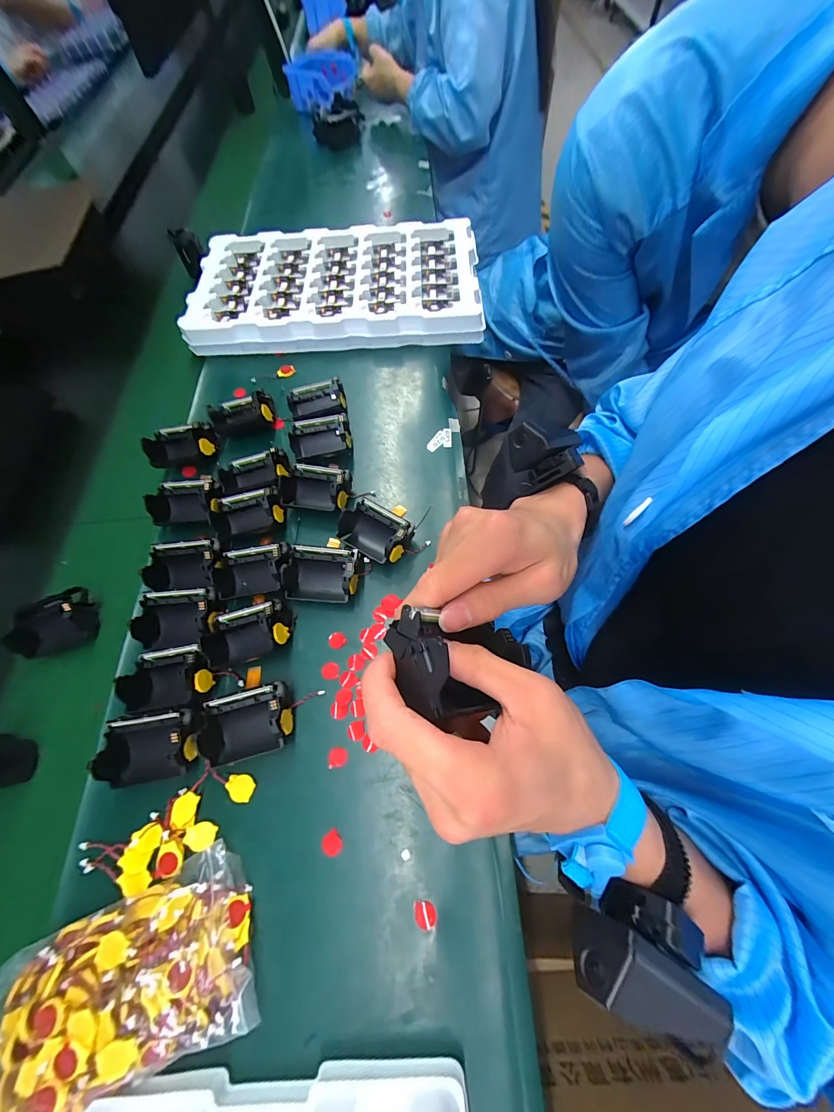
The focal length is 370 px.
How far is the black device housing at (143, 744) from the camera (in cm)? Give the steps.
Opposite edges: (89, 765), (197, 748)
Physical span ~ 9.4 cm
Span in the image = sqrt((197 - 89)**2 + (765 - 748)**2) = 109 px
Depth = focal length * physical span / span in the image = 370 * 9.4 / 109 = 31.9 cm
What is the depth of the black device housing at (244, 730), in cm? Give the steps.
Opposite edges: (196, 739), (293, 711)
Physical span ~ 8.8 cm
Span in the image = sqrt((293 - 196)**2 + (739 - 711)**2) = 101 px
Depth = focal length * physical span / span in the image = 370 * 8.8 / 101 = 32.2 cm
